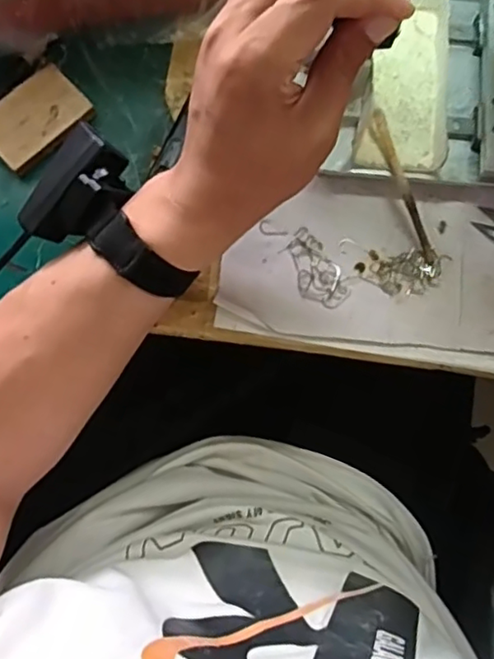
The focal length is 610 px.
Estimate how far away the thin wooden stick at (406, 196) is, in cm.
41.1
